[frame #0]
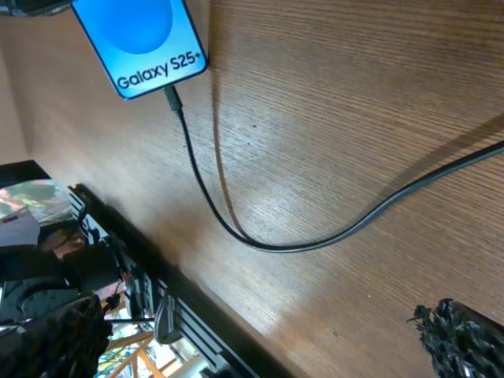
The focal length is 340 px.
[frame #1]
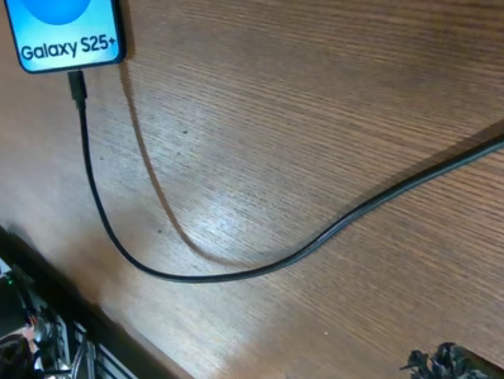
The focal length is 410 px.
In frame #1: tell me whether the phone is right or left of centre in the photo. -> left
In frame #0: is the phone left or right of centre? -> left
